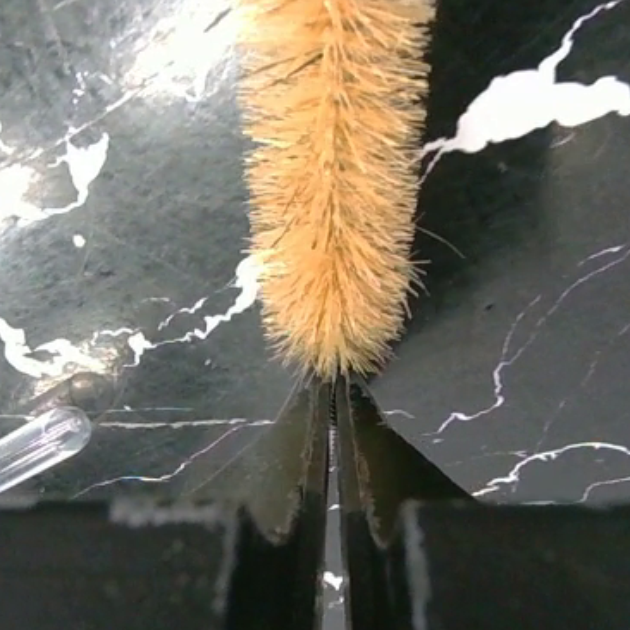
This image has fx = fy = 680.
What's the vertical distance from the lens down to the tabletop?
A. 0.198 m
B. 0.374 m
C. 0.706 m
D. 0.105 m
D.
